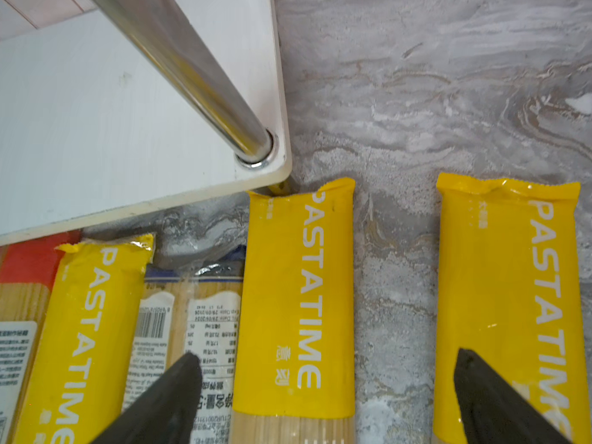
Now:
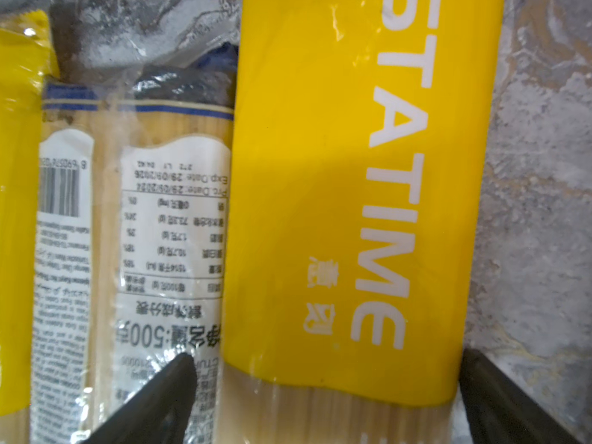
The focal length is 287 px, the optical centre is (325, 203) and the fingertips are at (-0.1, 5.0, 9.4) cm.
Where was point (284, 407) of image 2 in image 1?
[266, 428]
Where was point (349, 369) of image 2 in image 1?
[297, 403]
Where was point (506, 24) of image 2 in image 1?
[361, 232]
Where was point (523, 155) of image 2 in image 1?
[375, 289]
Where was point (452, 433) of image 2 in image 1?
out of view
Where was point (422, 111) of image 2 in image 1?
[320, 277]
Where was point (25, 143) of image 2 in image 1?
[133, 300]
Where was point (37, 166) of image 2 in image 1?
[138, 312]
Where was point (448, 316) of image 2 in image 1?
[340, 368]
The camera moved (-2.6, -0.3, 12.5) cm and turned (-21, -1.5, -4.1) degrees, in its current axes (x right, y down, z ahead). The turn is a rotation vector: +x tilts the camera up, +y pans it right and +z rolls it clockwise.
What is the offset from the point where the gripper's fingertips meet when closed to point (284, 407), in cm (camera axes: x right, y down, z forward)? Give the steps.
In image 1: (266, 428)
Lens distortion: small, but non-square pixels can throw off triangulation
Depth ≈ 9.1 cm
Right of the camera ≈ -1.3 cm
Down from the camera ≈ 6.0 cm
From the fingertips = (right, down, depth) - fingertips = (-1.3, 6.0, 9.1) - (-0.1, 5.0, 9.4) = (-1.2, 1.0, -0.3) cm
Between the fingers? yes
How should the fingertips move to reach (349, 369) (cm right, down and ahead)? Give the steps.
In image 1: (297, 403)
Lens distortion: small, but non-square pixels can throw off triangulation
Depth ≈ 8.5 cm
Right of the camera ≈ 0.7 cm
Down from the camera ≈ 4.6 cm
From the fingertips = (right, down, depth) - fingertips = (0.7, 4.6, 8.5) - (-0.1, 5.0, 9.4) = (0.8, -0.4, -0.9) cm
Between the fingers? yes
